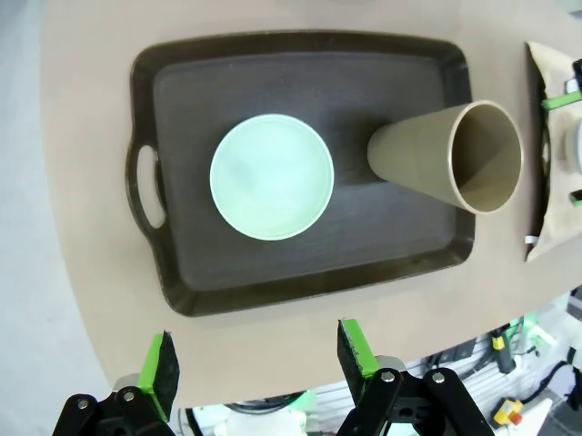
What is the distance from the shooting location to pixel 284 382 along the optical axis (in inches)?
16.39

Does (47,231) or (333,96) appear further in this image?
(47,231)

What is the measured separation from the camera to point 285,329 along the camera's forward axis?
1.305ft

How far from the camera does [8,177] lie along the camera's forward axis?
1.030 meters

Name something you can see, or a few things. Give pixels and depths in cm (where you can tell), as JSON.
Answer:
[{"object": "dark brown tray", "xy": [274, 64], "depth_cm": 32.5}, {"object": "mint green bowl", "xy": [271, 175], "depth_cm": 34.3}, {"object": "beige mat", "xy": [552, 73]}, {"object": "upright tan-brown cup", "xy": [446, 159], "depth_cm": 20.5}]

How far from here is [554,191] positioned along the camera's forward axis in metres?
0.425

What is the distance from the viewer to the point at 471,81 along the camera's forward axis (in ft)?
1.217

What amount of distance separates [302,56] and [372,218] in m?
0.203

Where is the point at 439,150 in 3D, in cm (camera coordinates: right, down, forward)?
(11.0, -5.2, 21.2)

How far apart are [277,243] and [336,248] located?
0.071 m

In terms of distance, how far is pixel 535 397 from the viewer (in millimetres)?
771

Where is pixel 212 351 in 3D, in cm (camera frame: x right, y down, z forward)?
(-9.0, 16.0, 38.7)

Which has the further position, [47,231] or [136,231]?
[47,231]

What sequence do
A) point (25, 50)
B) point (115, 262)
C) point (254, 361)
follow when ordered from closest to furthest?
point (115, 262) → point (254, 361) → point (25, 50)

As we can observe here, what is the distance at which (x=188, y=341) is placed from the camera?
379 millimetres

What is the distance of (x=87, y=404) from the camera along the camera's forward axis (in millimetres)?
82

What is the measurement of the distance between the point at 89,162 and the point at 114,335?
21.3 cm

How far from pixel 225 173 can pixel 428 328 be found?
1.192 feet
